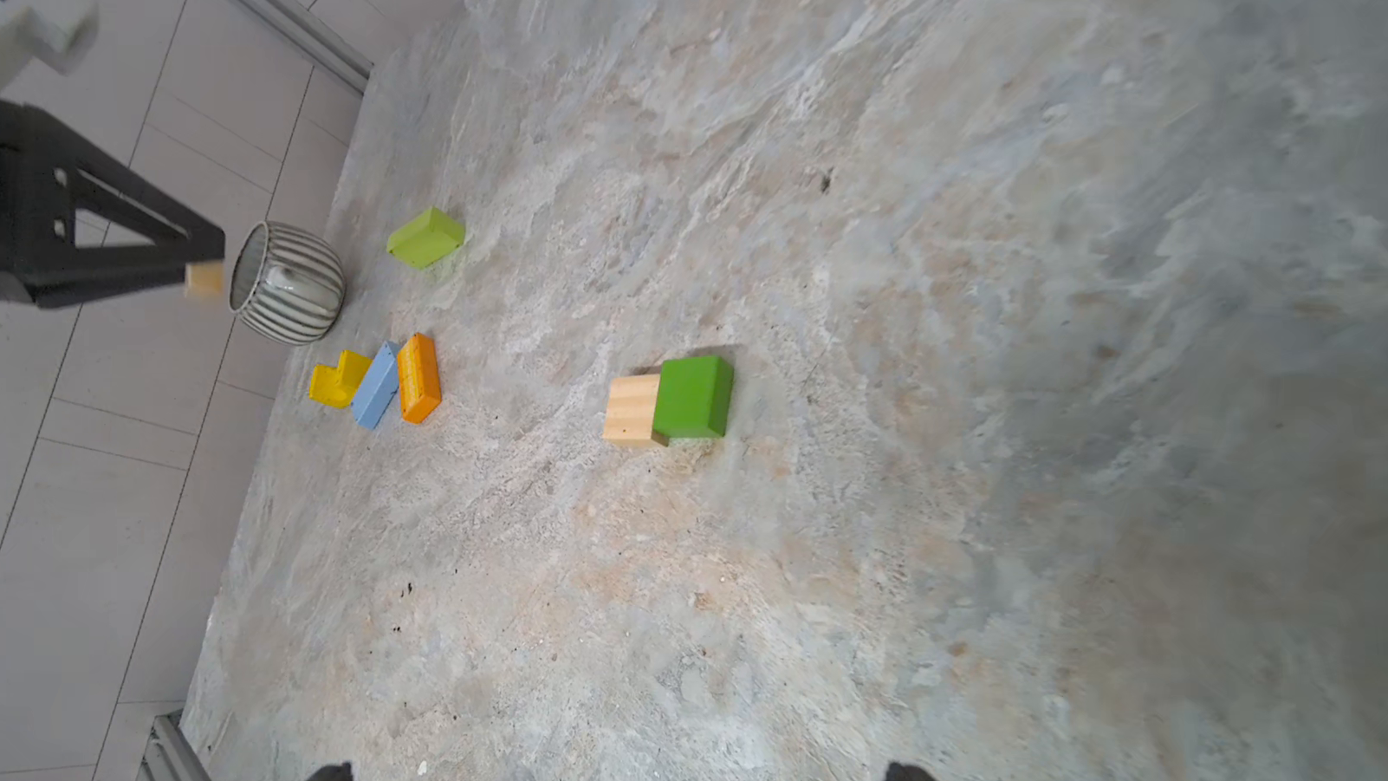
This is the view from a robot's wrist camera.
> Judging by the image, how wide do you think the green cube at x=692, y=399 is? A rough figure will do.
32 mm
